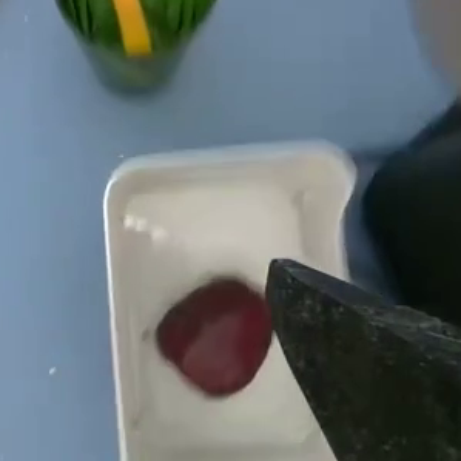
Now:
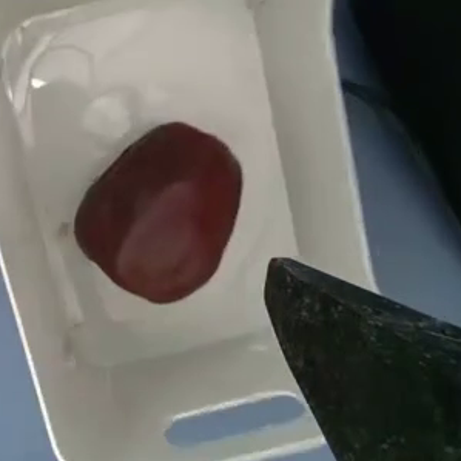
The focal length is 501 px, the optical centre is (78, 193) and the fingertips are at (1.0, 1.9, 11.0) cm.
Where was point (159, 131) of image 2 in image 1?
[221, 280]
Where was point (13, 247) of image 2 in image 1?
[120, 335]
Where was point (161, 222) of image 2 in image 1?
[216, 339]
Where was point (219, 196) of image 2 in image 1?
[256, 332]
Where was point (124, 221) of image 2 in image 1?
[192, 334]
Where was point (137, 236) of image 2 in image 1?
[199, 346]
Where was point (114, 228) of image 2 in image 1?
[185, 338]
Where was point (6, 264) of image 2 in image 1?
[117, 344]
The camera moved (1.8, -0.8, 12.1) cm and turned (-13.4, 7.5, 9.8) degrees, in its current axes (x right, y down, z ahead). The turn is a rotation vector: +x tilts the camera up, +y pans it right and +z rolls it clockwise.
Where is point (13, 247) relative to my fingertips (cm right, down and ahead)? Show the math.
Same point in image 1: (120, 335)
Lens distortion: small
Corrected for the turn = (120, 335) rotated by (13.4, -7.5, -9.8) degrees = (67, 211)
Parallax in x = 67 - 13 = 54 px
Pixels from centre = 67 - 78 = -11 px
Depth = (focal length * move right - pixels from centre * move ahead) / parallax = (501 * 1.8 - (-11) * 12.1) / 54 = (901.8 - (-133.1)) / 54 = 1034.9 / 54 = 19.2 cm
Right of the camera = (x - centre x) * depth / focal length = (13 - 78) * 19.2 / 501 = -2.5 cm
Down from the camera = (y - centre y) * depth / focal length = (247 - 193) * 19.2 / 501 = 2.1 cm
Offset = (right, down, depth) - fingertips = (-2.5, 2.1, 19.2) - (1.0, 1.9, 11.0) = (-3.5, 0.2, 8.2) cm
Is that point where the fingertips would close? no
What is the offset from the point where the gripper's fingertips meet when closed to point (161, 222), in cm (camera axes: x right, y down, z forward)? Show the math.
Same point in image 1: (216, 339)
Lens distortion: small
Corrected for the turn = (216, 339) rotated by (13.4, -7.5, -9.8) degrees = (156, 198)
Parallax in y = 198 - 222 = -24 px
Pixels from centre = 198 - 193 = 5 px
Depth = (focal length * move down - pixels from centre * move ahead) / parallax = (501 * (-0.8) - 5 * 12.1) / (-24) = (-400.8 - 60.5) / (-24) = -461.3 / (-24) = 19.2 cm
Right of the camera = (x - centre x) * depth / focal length = (161 - 78) * 19.2 / 501 = 3.2 cm
Down from the camera = (y - centre y) * depth / focal length = (222 - 193) * 19.2 / 501 = 1.1 cm
Offset = (right, down, depth) - fingertips = (3.2, 1.1, 19.2) - (1.0, 1.9, 11.0) = (2.2, -0.8, 8.2) cm
Is that point where the fingertips would close? no
